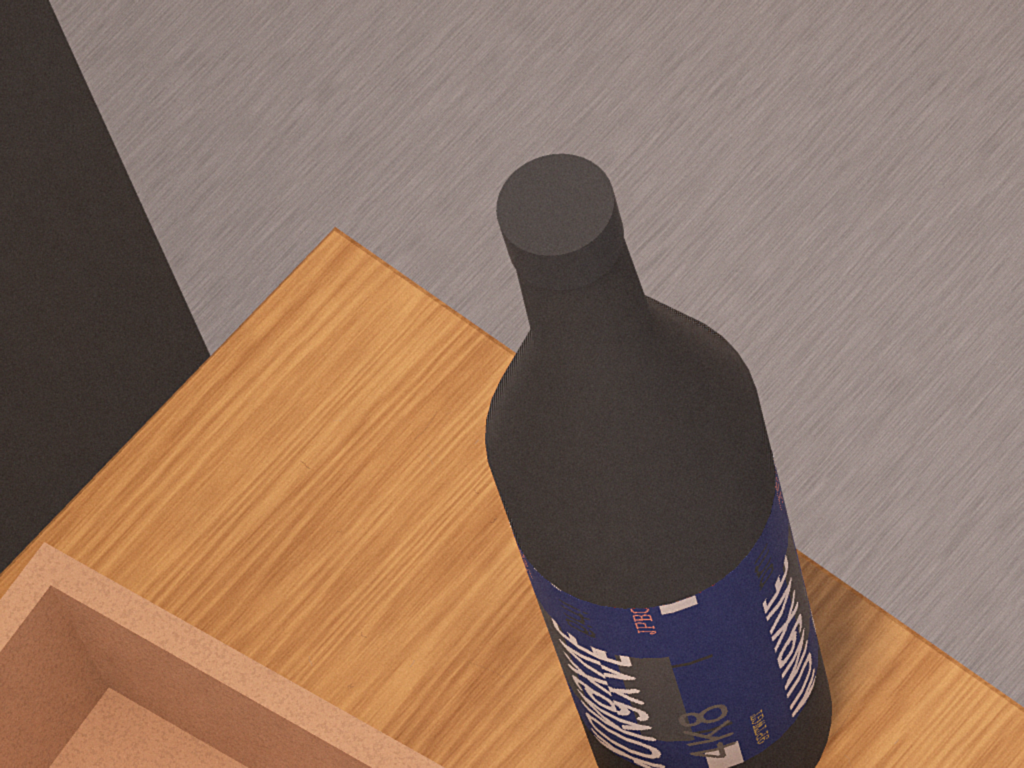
* **nearest pick (the spot at pixel 464,182, the spot at pixel 789,677):** The spot at pixel 789,677
* **nearest pick (the bottle at pixel 647,502, the spot at pixel 0,564):** The bottle at pixel 647,502
* **nearest pick (the spot at pixel 870,595, the spot at pixel 15,665):** The spot at pixel 15,665
